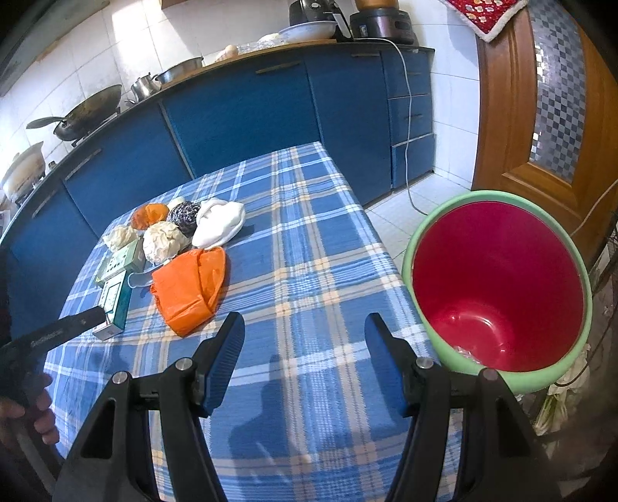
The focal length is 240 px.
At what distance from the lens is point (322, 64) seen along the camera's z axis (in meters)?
0.62

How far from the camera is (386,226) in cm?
104.6

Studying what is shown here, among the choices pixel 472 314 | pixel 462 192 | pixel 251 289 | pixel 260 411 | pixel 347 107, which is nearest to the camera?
pixel 260 411

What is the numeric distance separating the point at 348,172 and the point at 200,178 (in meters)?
0.67

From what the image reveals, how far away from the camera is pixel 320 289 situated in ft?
0.61

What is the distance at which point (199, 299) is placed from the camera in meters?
0.18

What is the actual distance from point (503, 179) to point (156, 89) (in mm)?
1648

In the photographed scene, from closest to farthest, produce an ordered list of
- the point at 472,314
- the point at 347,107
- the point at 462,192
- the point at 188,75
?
the point at 472,314
the point at 188,75
the point at 347,107
the point at 462,192

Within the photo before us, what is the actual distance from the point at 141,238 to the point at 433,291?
467 millimetres

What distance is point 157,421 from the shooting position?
0.13 meters

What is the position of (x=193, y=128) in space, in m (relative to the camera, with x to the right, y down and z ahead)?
(-0.324, -0.365, 0.557)

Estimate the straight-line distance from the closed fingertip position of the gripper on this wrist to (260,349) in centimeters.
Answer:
5.7

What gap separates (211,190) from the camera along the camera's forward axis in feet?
1.27

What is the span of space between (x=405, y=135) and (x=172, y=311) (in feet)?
3.98

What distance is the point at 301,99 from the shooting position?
67.1 centimetres

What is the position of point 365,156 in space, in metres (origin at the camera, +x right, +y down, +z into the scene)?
(0.259, -0.431, 0.952)

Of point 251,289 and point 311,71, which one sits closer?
point 251,289

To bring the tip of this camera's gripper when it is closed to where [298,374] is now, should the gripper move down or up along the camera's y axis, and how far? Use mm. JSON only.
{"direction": "down", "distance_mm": 42}

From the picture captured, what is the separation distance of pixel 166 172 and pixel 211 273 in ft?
1.83

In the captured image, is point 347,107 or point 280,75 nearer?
point 280,75

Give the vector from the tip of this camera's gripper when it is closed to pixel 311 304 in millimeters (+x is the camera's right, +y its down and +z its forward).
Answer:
(3, 1, 50)

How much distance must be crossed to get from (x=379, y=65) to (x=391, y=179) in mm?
585

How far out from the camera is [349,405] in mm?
120

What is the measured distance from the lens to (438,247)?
287 millimetres

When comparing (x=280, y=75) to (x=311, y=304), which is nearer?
(x=311, y=304)

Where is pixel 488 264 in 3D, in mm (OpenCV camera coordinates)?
(293, 15, 299)

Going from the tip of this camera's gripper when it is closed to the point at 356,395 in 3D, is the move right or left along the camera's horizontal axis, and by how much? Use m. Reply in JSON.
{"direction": "right", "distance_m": 0.029}
